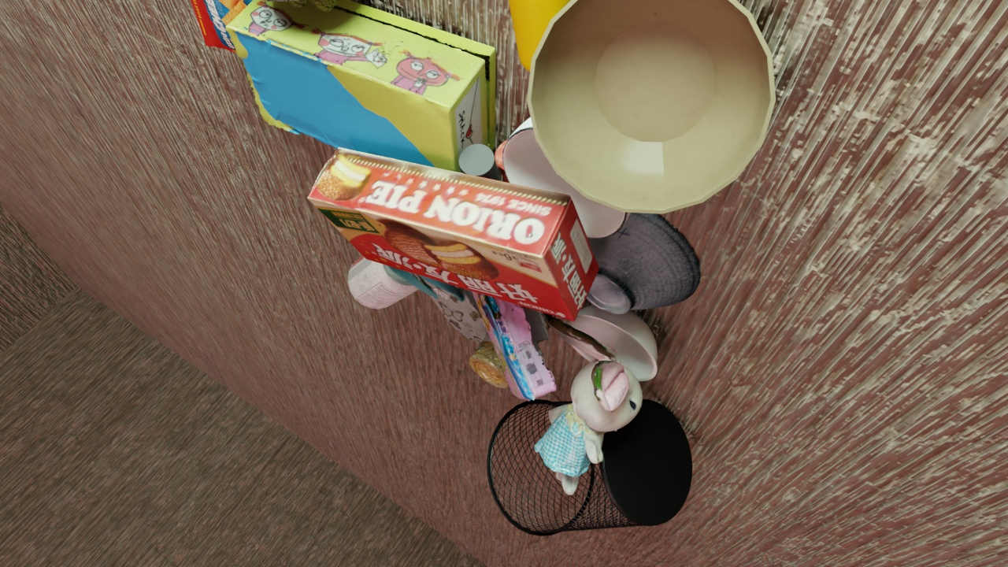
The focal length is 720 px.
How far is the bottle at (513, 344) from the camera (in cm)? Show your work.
Opposite edges: (500, 301), (537, 398)
Real size ≈ 12.2 cm
Size in pixels = √((537 − 500)² + (398 − 301)²) = 104 px
Depth = focal length × real size ÷ size in pixels = 720 × 12.2 ÷ 104 = 84.5 cm
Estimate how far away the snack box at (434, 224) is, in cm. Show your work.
Opposite edges: (311, 187), (598, 272)
Real size ≈ 26.0 cm
Size in pixels = √((598 − 311)² + (272 − 187)²) = 299 px
Depth = focal length × real size ÷ size in pixels = 720 × 26.0 ÷ 299 = 62.6 cm
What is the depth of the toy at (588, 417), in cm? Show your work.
Opposite edges: (586, 334), (567, 495)
Real size ≈ 17.2 cm
Size in pixels = √((586 − 567)² + (495 − 334)²) = 162 px
Depth = focal length × real size ÷ size in pixels = 720 × 17.2 ÷ 162 = 76.4 cm
